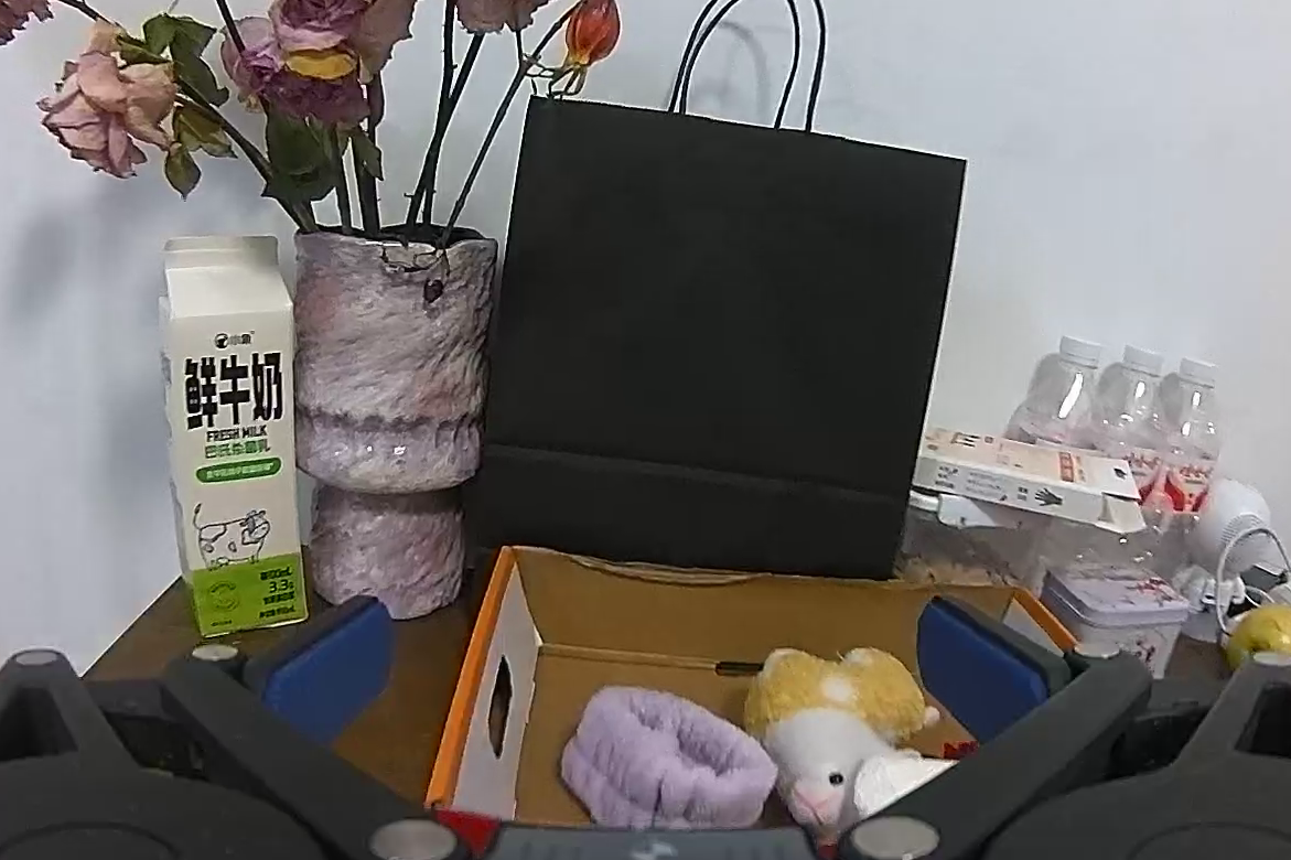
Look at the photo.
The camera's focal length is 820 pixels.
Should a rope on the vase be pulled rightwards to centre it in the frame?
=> yes
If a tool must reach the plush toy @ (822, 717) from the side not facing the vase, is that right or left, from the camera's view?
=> right
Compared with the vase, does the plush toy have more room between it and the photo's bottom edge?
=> no
